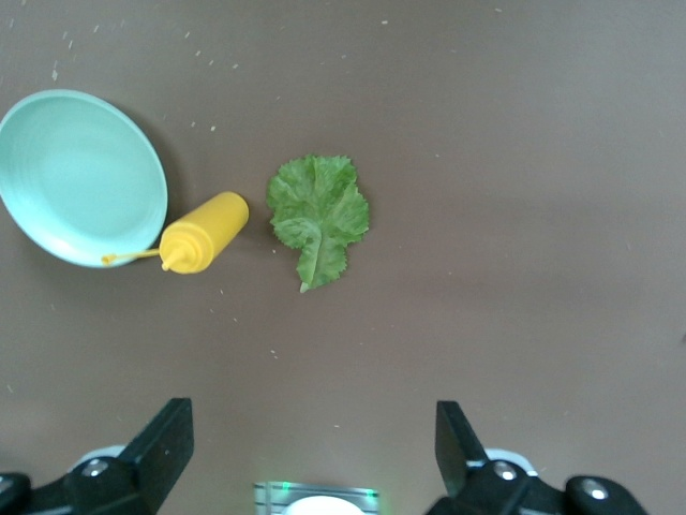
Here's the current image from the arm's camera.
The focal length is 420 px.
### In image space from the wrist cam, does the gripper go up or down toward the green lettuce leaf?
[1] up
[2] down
1

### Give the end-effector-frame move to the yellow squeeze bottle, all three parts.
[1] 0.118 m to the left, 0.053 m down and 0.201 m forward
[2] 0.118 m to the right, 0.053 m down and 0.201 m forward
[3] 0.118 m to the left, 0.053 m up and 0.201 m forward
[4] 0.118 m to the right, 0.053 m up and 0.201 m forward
3

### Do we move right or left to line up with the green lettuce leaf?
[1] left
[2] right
1

